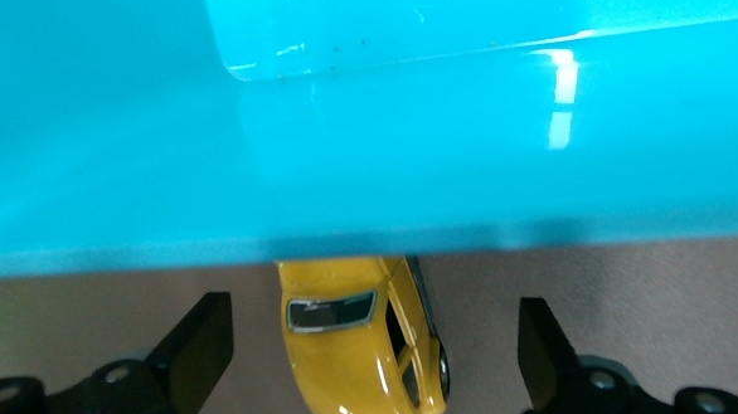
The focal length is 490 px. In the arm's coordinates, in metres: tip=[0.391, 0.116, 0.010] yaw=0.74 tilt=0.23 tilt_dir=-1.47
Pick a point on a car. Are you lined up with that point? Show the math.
Car: at (340, 386)
Going straight down, the gripper lands at: (376, 324)
Gap right in the image: about -0.009 m
Gap up in the image: about -0.012 m
Image right, in the arm's axes = (cos(yaw), sin(yaw)) = (cos(0.74), sin(0.74)) = (0.738, 0.674)
Image up, in the arm's axes = (-sin(yaw), cos(yaw)) = (-0.674, 0.738)
Move = gap right * image right + gap up * image up = -0.009 * (0.738, 0.674) + (-0.012) * (-0.674, 0.738) = (0.001, -0.015) m
Goal = tip + move = (0.391, 0.116) + (0.001, -0.015) = (0.392, 0.101) m
Length of the move = sqrt(0.001^2 + (-0.015)^2) = 0.015 m
Lined up (within 0.02 m)? 0.015 < 0.02, so yes
